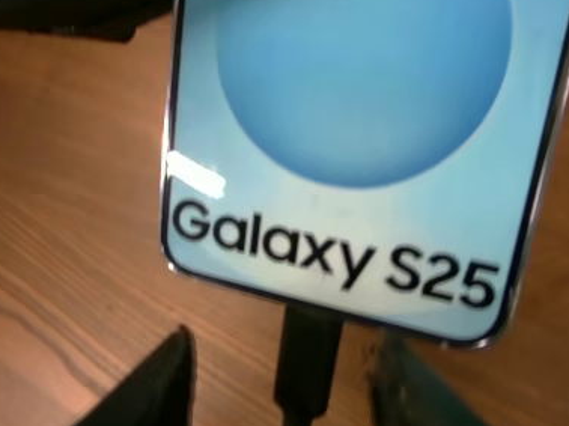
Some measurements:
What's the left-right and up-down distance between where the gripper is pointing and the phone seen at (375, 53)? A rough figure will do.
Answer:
Right 1 inch, up 2 inches
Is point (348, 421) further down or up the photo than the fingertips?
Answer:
Down
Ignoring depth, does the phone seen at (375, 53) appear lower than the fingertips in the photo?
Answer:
No
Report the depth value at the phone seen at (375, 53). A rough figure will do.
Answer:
Roughly 3 inches
